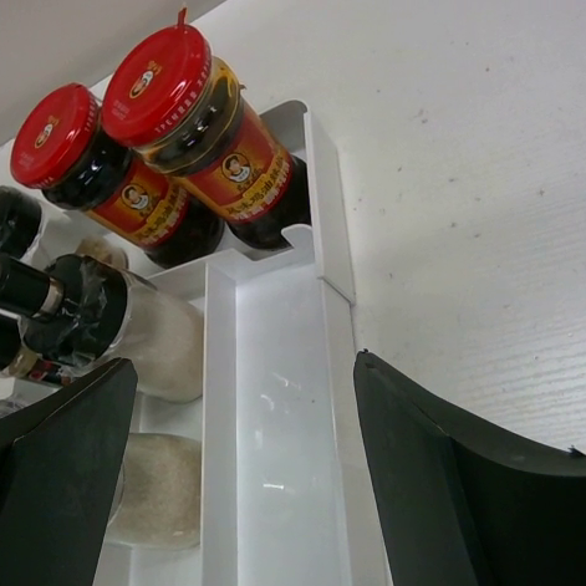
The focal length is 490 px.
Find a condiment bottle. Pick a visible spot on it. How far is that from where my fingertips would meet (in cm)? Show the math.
Where the fingertips would meet: pixel (243, 366), depth ≈ 14.9 cm
Condiment bottle: pixel (176, 106), depth ≈ 21.9 cm
Ahead = object depth − fingertip depth = 21.9 − 14.9 = 7.0 cm
Right of the fingertips ≈ -3.3 cm
Down from the fingertips ≈ -10.7 cm
Distance = √(ahead² + right² + down²) = √(7.0² + (-3.3)² + (-10.7)²) = 13.2 cm
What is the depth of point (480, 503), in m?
0.065
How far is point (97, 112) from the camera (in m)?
0.267
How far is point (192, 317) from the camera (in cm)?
30.5
